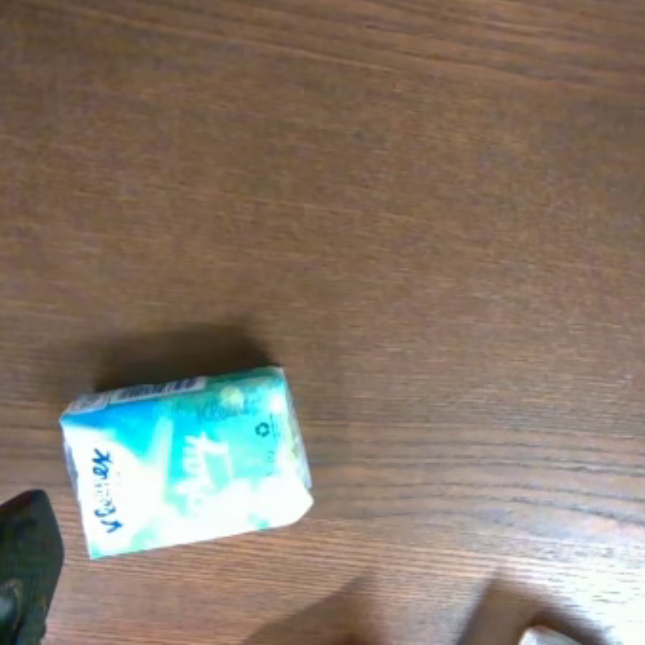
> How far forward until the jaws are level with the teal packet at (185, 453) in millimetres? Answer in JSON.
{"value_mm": 88}
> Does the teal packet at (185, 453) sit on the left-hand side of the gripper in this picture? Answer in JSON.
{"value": true}
